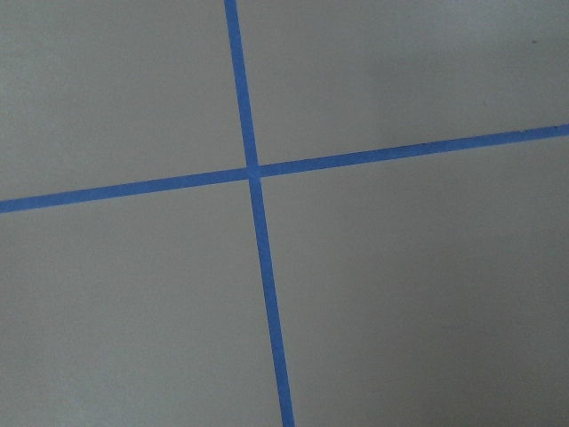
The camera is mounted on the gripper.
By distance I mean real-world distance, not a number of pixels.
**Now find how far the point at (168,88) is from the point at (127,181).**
84 mm

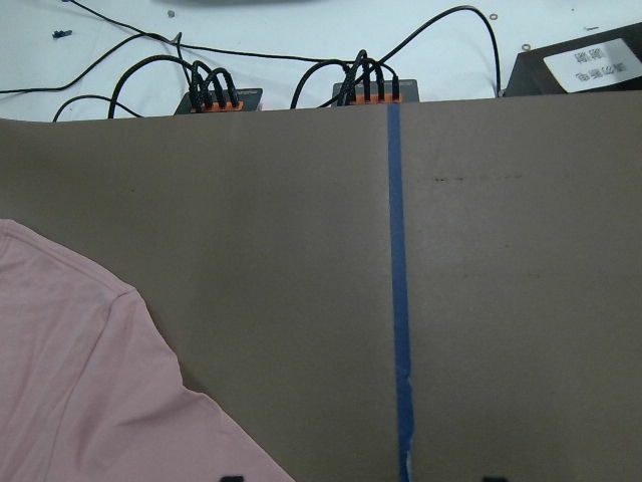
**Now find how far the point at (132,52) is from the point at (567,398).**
628 mm

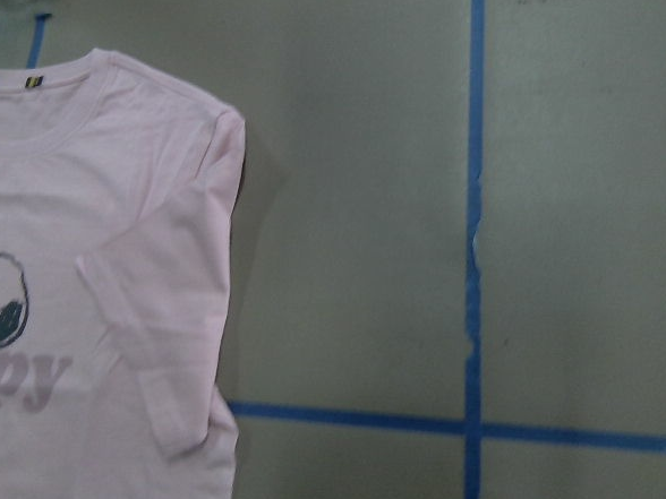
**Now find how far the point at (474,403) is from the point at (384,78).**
251 mm

